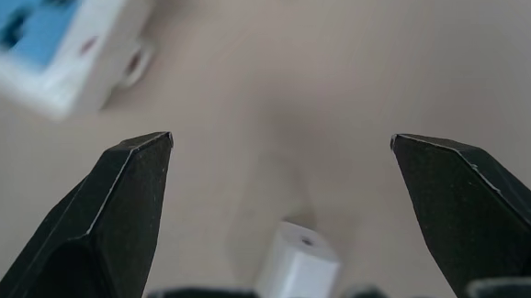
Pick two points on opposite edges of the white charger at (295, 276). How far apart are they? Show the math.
Physical span ≈ 3.3 cm
Opposite edges: (264, 265), (331, 290)
Span in the image = √((331 − 264)² + (290 − 265)²) = 72 px
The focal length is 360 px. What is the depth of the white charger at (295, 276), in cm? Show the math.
Distance = focal length × physical span / span in the image = 360 × 3.3 / 72 = 16.5 cm
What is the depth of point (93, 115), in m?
0.166
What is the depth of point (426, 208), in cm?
8.7
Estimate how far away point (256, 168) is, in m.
0.178
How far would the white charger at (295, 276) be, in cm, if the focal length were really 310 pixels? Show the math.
Distance = focal length × physical span / span in the image = 310 × 3.3 / 72 = 14.2 cm
